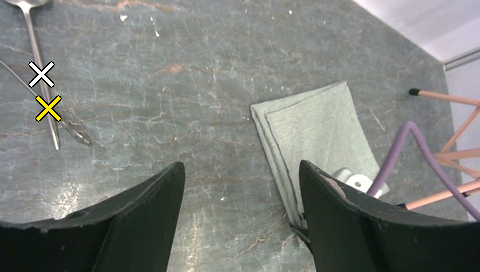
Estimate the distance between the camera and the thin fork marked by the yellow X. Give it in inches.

about 10.5 inches

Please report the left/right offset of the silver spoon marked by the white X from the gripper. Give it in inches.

9.0 inches left

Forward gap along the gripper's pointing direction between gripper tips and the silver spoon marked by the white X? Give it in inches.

about 6.0 inches

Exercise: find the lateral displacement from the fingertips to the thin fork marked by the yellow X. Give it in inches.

8.4 inches left

